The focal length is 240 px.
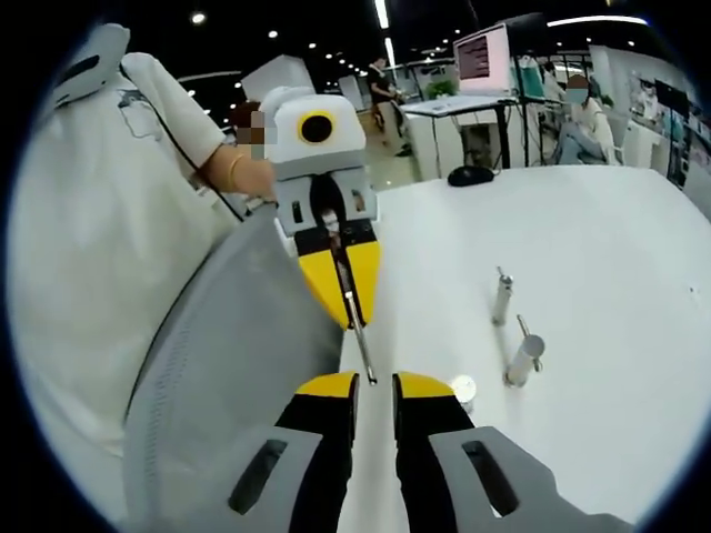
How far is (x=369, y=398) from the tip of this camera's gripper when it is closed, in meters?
0.103

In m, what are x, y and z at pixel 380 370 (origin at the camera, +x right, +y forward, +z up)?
(0.013, 0.226, -0.103)

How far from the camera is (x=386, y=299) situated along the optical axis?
0.297 metres

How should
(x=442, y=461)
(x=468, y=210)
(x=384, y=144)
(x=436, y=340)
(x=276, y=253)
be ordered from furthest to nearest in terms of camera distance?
1. (x=384, y=144)
2. (x=468, y=210)
3. (x=276, y=253)
4. (x=436, y=340)
5. (x=442, y=461)

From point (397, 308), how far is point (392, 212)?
240mm

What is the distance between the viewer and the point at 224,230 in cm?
24.6

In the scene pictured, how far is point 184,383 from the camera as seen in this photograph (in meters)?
0.156

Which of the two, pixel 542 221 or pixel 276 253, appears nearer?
pixel 276 253

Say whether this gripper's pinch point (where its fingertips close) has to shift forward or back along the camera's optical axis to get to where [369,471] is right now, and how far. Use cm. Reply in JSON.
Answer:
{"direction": "forward", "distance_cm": 2.3}

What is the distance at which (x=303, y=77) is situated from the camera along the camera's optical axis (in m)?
3.126

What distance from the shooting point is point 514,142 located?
1.508 metres

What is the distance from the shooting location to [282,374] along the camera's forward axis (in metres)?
0.249

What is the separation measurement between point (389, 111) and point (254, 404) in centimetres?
370.6

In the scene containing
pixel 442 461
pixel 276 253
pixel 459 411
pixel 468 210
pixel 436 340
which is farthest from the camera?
pixel 468 210

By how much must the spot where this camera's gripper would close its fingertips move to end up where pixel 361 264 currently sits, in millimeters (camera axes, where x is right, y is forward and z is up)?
(-8, 12, 65)

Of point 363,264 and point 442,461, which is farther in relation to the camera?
point 363,264

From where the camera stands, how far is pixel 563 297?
207 mm

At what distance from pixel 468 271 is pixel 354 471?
0.265m

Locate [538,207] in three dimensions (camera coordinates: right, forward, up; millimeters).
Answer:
(314, 340, 116)

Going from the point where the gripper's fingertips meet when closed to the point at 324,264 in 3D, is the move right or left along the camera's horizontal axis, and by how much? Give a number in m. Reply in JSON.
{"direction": "left", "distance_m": 0.029}

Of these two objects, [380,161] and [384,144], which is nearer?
[380,161]

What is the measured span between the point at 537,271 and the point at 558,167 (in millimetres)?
445

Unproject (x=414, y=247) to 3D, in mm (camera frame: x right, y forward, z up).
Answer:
(73, 359, 35)

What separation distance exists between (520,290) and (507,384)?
11.9 cm

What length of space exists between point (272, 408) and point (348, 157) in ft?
0.890

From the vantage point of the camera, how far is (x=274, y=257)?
0.281 metres

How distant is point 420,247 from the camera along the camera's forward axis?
355 millimetres
